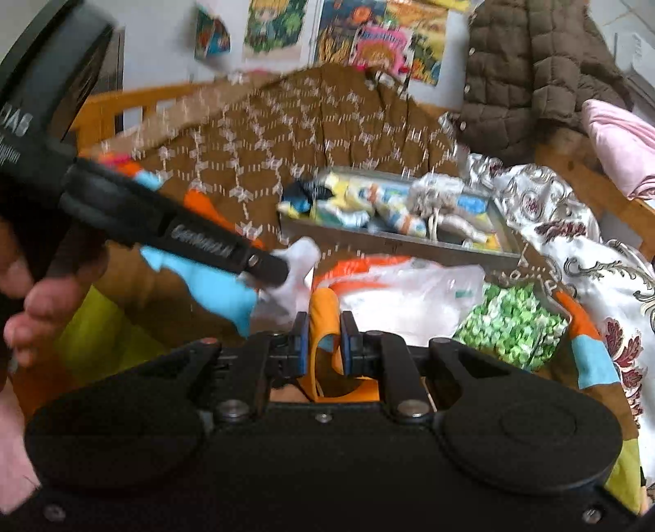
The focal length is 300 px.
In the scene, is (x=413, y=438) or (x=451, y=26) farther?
(x=451, y=26)

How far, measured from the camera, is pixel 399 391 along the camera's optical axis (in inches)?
2.64

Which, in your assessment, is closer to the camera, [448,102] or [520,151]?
[520,151]

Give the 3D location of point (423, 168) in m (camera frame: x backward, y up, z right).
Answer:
(-0.674, 0.230, 0.217)

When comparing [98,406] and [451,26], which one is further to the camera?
[451,26]

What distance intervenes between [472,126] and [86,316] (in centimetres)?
100.7

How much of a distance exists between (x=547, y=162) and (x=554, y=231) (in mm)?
242

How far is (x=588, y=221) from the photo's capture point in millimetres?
467

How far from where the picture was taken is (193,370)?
0.233 ft

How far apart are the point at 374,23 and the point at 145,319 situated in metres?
1.28

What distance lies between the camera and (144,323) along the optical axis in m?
0.26

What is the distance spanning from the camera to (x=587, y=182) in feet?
1.63

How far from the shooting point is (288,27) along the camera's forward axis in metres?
0.96

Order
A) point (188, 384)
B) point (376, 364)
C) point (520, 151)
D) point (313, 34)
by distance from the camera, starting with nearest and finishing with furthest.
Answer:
point (188, 384) < point (376, 364) < point (520, 151) < point (313, 34)

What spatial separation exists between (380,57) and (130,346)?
1.26 m

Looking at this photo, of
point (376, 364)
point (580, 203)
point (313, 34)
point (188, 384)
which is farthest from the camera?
point (313, 34)

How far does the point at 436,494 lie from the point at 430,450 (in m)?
0.01

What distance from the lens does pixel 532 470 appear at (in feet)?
0.12

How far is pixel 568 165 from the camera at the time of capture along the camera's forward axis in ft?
1.85

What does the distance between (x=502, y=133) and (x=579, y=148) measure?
251 mm

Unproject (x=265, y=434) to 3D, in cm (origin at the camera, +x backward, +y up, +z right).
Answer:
(-5.3, -3.3, -1.3)

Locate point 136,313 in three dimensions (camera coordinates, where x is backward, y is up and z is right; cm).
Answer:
(-26.7, -4.7, -19.8)

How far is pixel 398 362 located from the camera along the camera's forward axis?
0.269ft
